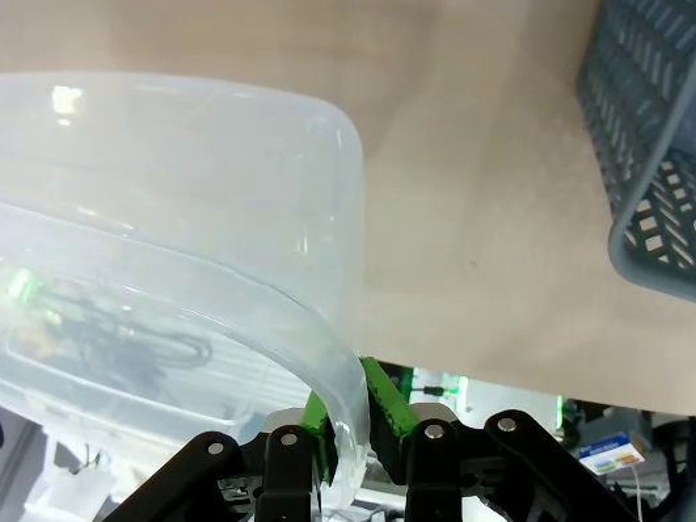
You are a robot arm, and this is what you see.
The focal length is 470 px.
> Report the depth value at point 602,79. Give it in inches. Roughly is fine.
8
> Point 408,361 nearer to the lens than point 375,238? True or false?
False.
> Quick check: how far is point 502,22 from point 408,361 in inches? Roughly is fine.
12
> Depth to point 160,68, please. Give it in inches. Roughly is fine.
11
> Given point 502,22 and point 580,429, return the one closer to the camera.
point 502,22
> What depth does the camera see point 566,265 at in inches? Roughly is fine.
13
